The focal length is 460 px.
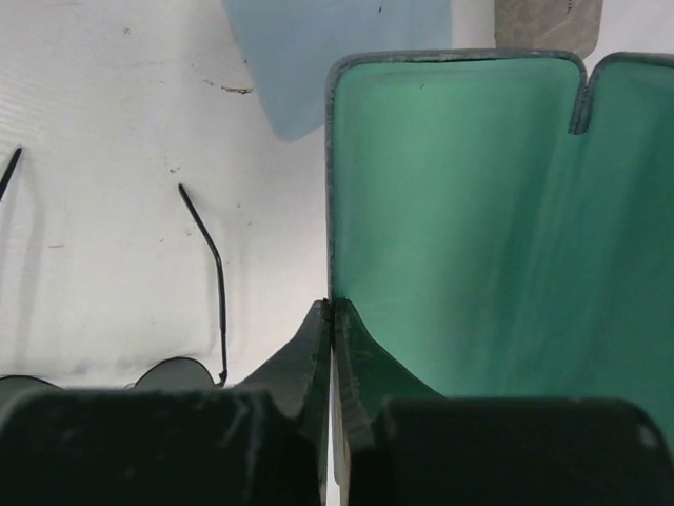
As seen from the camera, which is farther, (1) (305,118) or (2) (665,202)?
(1) (305,118)

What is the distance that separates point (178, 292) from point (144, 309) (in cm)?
2.3

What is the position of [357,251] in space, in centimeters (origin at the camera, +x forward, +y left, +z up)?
(14.6, -0.7, 0.1)

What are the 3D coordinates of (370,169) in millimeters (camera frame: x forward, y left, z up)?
(135, -10, 25)

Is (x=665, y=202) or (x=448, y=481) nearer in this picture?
(x=448, y=481)

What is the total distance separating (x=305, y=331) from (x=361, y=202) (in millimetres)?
47

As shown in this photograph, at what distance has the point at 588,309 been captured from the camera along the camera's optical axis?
13.2 cm

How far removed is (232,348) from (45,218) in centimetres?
16.7

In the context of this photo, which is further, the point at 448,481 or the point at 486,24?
the point at 486,24

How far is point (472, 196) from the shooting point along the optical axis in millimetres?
141

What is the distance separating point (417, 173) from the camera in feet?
0.448

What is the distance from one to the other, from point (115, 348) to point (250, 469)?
0.996 feet

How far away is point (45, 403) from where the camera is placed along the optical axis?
1.27 inches

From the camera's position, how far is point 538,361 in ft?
0.499

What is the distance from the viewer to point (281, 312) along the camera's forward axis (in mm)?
359

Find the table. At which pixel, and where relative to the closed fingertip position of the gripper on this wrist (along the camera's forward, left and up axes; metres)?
[79, 105], offset (0.062, 0.119, 0.088)

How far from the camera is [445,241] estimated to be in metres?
0.148

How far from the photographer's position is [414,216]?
143mm
